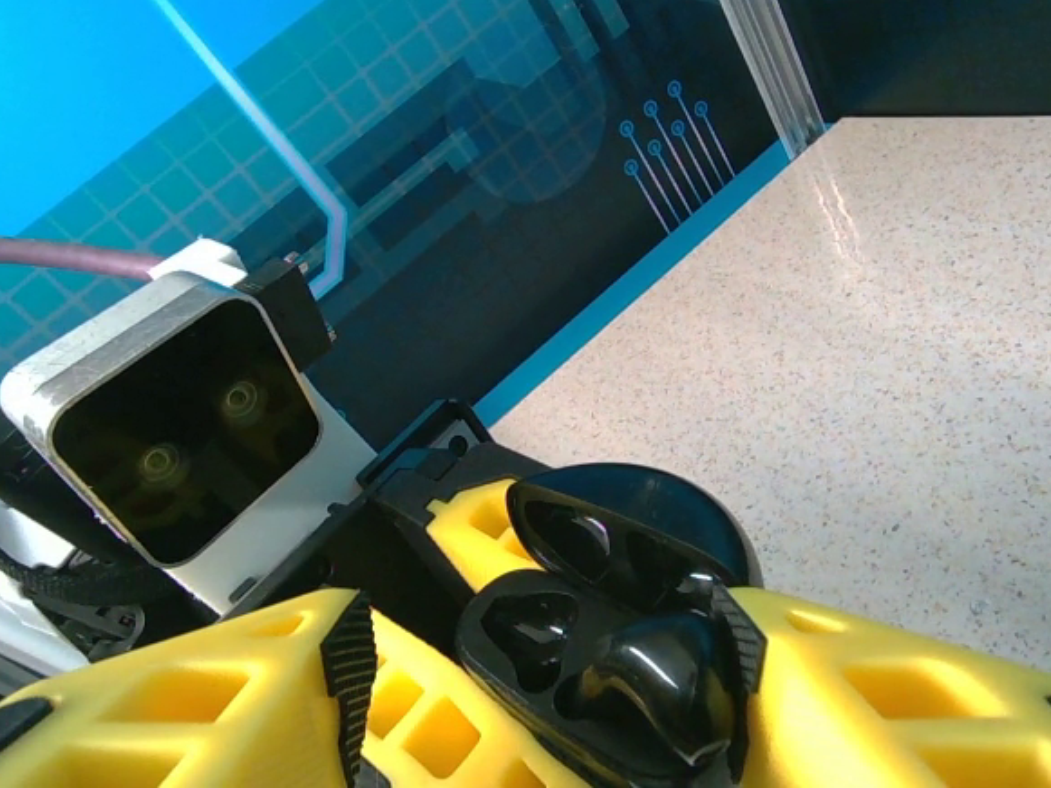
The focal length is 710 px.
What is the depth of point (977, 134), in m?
0.647
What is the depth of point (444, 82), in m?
0.696
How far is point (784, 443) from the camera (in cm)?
50.8
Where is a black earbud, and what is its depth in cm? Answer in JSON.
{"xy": [657, 662], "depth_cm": 8.4}
